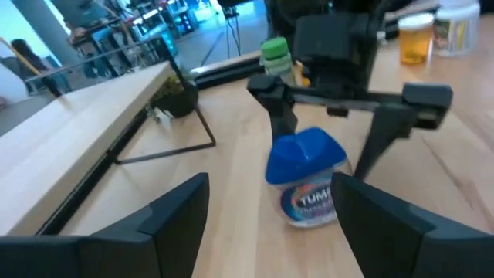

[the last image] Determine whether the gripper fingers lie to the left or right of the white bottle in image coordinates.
left
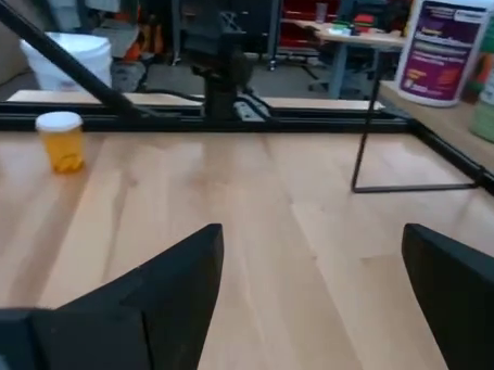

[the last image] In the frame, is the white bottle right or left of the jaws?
right
